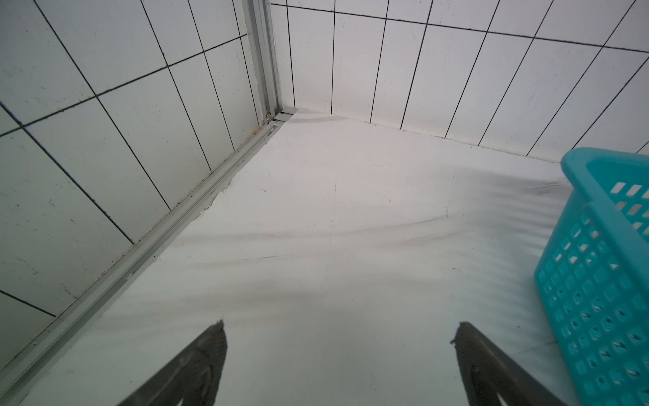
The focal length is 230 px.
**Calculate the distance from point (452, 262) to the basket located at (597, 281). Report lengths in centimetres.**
9 centimetres

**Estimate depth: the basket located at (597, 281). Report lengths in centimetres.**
14 centimetres

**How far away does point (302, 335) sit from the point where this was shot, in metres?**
0.17 metres

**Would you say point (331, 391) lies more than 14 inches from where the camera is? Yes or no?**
No

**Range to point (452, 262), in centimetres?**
21 centimetres

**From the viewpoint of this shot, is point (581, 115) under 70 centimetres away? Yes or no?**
Yes

